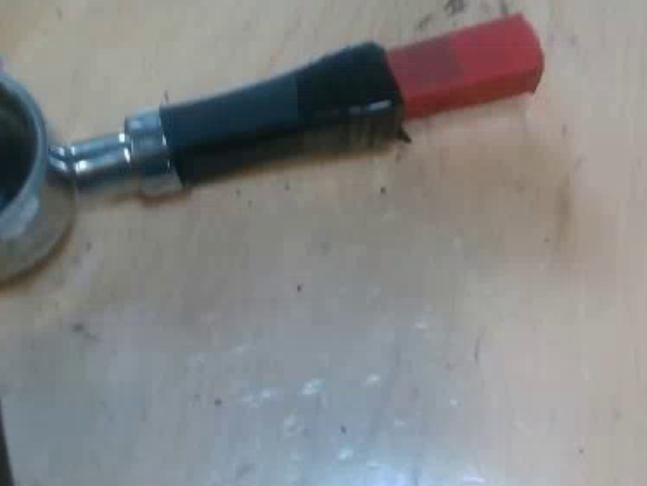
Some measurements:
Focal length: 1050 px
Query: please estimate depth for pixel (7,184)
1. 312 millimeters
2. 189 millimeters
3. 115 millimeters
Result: 1. 312 millimeters
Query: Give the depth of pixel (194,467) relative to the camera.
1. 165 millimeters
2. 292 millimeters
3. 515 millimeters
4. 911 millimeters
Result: 2. 292 millimeters
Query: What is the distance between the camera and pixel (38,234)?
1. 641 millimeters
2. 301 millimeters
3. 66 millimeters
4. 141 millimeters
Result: 2. 301 millimeters
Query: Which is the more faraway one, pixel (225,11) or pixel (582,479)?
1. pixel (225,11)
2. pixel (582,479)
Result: 1. pixel (225,11)
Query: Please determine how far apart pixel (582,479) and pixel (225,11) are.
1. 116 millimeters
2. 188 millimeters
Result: 2. 188 millimeters
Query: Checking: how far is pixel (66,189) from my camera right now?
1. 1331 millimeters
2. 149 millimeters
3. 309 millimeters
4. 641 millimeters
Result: 3. 309 millimeters
